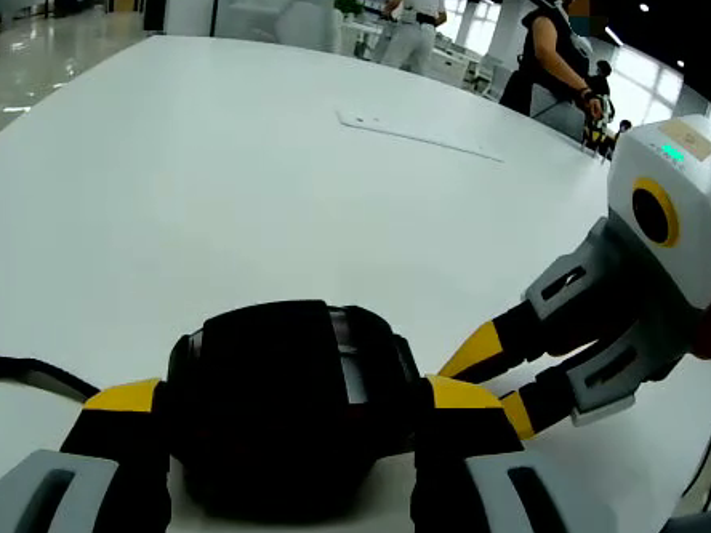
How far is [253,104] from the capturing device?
0.411 m

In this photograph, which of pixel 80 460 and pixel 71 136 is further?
pixel 71 136

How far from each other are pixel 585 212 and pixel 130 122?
0.725 meters

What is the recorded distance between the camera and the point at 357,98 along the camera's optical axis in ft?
1.830

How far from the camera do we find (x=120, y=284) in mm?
166

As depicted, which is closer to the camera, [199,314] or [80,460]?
[80,460]

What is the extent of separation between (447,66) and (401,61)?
1241 millimetres

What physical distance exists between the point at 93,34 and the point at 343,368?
17.477ft

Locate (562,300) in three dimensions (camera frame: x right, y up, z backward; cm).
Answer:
(10.5, -2.0, -14.7)

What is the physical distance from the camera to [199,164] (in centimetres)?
27.4

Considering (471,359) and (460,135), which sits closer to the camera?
(471,359)

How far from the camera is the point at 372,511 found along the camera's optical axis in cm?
12.7

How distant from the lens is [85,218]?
0.611 ft

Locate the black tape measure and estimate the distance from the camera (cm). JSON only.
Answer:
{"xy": [282, 357], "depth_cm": 8.4}

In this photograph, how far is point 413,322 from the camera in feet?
0.721

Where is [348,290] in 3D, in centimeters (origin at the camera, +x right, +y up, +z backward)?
(-0.5, -1.6, -22.3)

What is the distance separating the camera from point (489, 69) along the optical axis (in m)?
4.046

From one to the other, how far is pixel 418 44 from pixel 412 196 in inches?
91.01
